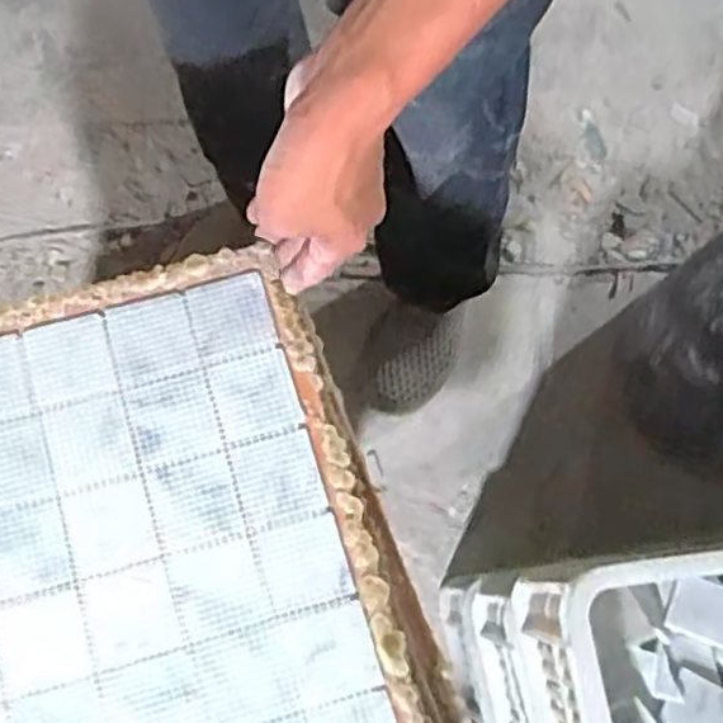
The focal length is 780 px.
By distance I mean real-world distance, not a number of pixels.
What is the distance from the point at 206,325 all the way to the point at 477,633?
1.598 ft

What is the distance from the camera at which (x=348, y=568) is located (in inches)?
17.76

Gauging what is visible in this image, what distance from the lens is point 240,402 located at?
0.46 metres

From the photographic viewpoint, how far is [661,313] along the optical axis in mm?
898

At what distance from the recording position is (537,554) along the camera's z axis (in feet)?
3.24

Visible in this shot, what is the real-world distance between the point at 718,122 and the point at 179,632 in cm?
99.1

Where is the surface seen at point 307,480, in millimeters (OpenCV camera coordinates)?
(-34, 69, 458)

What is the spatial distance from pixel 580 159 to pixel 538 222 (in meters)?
0.10

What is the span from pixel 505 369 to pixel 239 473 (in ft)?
1.93

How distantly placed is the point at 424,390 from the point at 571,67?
0.49 m

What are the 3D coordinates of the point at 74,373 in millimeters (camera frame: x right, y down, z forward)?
(-171, 7, 444)

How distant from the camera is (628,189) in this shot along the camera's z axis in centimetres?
106.6

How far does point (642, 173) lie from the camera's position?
1.07m

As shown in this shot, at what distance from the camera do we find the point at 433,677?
467 millimetres

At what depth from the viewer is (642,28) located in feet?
3.61

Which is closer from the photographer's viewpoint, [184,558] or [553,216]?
[184,558]

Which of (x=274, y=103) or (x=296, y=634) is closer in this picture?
(x=296, y=634)

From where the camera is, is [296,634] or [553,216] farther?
[553,216]

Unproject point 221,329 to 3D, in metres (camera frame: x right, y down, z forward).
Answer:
(-0.087, -0.019, 0.469)

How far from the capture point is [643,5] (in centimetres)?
110.4

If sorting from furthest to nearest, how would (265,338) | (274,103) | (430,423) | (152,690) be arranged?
(430,423)
(274,103)
(265,338)
(152,690)

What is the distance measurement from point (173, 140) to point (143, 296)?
0.63 m

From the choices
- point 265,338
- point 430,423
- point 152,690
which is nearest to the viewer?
point 152,690
